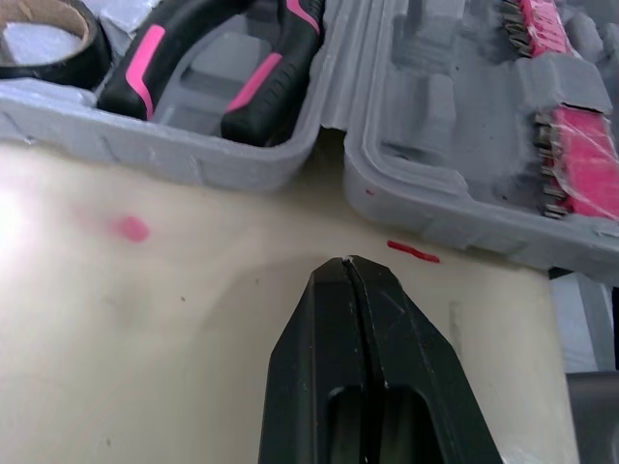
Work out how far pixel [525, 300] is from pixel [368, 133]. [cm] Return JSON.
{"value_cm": 6.3}
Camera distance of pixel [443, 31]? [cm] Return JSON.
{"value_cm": 14.1}
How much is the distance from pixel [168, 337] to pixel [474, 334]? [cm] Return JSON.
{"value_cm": 7.5}
